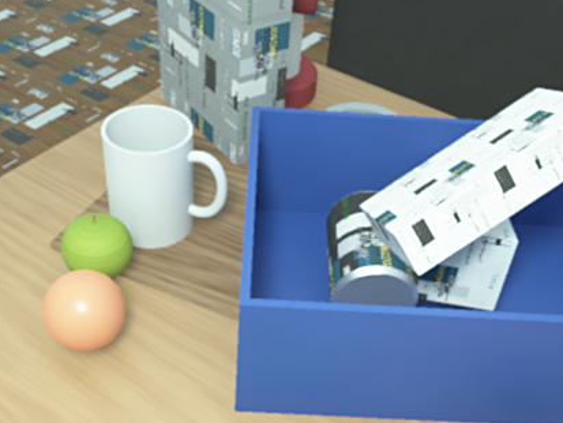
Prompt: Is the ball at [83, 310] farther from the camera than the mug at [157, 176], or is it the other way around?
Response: the mug

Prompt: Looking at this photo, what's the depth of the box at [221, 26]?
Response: 78.4 cm

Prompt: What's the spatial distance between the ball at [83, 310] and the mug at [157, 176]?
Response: 15.1 cm

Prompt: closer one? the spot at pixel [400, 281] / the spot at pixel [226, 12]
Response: the spot at pixel [400, 281]

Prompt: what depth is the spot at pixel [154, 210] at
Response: 71.2 cm

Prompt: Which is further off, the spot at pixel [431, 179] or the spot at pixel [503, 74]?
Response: the spot at pixel [503, 74]

